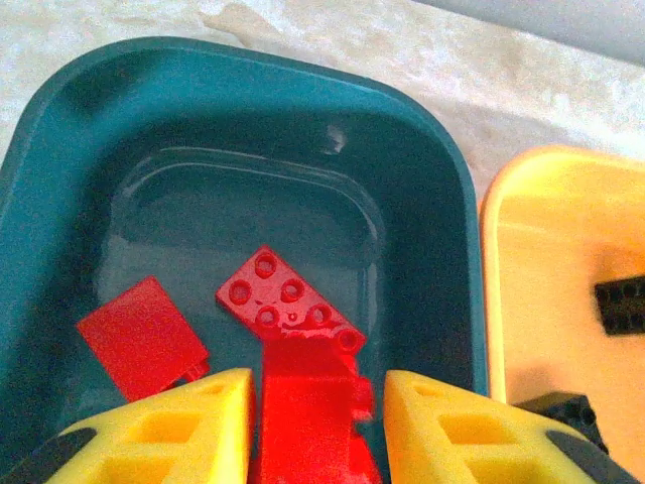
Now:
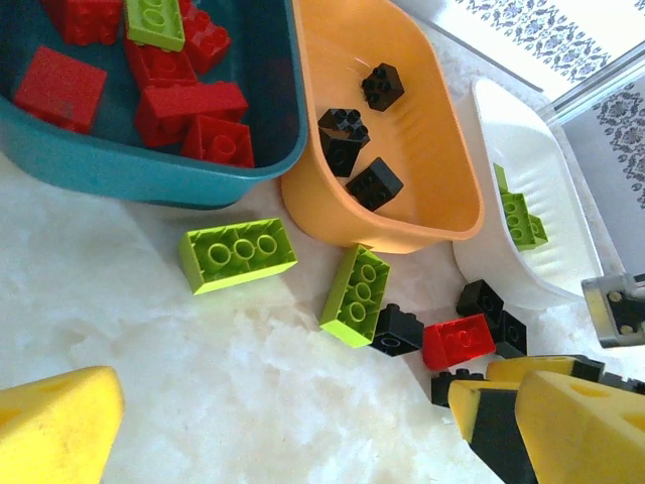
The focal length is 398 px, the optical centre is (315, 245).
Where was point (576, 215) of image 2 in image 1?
out of view
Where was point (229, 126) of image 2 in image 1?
out of view
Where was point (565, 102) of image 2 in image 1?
out of view
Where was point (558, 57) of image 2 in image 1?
out of view
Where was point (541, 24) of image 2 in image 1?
out of view
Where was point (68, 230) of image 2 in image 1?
out of view
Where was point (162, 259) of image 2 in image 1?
out of view
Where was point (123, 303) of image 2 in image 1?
out of view
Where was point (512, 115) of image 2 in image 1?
out of view
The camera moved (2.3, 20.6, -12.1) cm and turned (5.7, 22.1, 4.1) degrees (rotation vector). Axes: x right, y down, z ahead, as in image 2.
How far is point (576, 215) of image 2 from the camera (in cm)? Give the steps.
Match in image 1: out of view, so can't triangulate
Depth ≈ 42.8 cm
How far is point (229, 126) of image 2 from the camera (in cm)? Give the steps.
Match in image 1: out of view, so can't triangulate
Depth ≈ 23.3 cm
